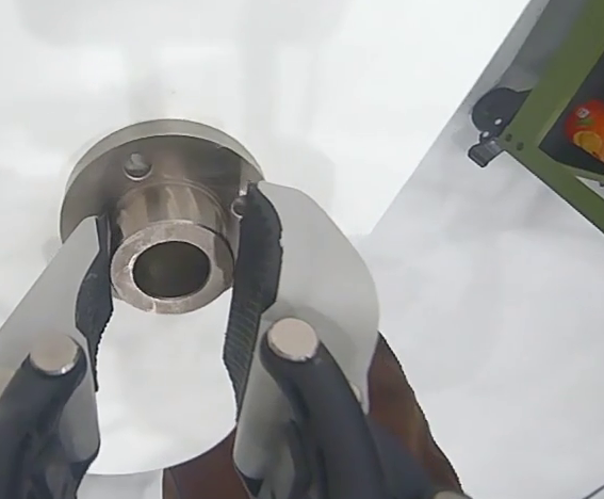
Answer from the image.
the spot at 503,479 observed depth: 175.1 centimeters
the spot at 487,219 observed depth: 107.7 centimeters
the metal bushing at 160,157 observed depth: 11.4 centimeters
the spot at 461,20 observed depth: 12.4 centimeters
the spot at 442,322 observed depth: 123.0 centimeters
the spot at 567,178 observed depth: 72.2 centimeters
